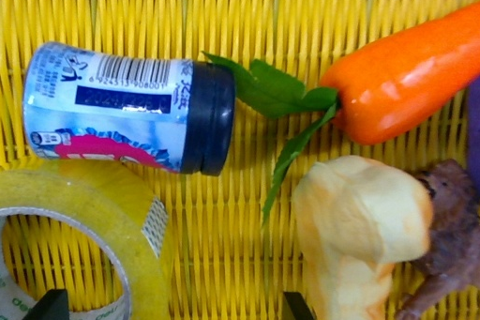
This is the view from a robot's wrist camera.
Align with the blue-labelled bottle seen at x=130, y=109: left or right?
Left, I think.

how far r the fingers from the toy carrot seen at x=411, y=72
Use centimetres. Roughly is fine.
The toy carrot seen at x=411, y=72 is 14cm away.

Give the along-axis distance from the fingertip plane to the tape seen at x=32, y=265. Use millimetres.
That'd be 39mm.

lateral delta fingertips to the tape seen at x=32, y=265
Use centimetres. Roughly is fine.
Close to 8cm left.

